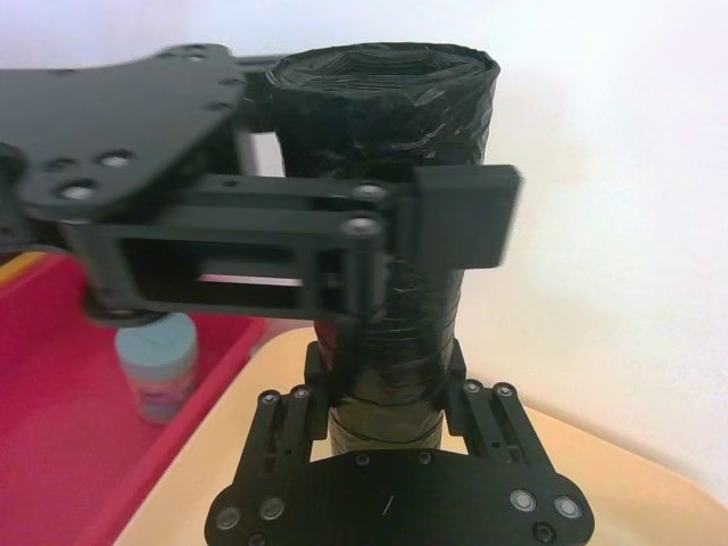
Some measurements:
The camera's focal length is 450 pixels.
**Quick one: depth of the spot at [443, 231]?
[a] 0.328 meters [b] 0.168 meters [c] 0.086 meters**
[c]

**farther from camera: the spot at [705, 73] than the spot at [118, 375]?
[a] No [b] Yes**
[a]

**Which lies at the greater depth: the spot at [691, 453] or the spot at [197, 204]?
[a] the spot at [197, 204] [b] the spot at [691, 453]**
[b]

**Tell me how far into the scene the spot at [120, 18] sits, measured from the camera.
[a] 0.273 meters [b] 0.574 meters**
[a]

